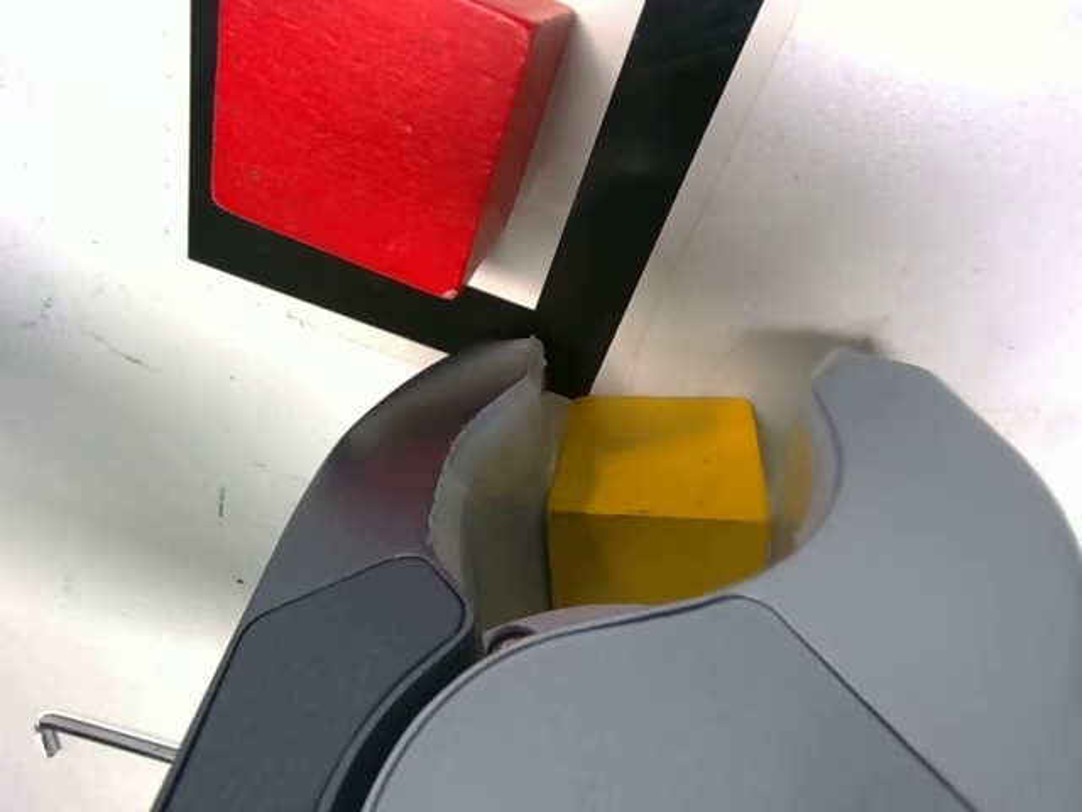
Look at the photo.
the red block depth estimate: 3.5 in
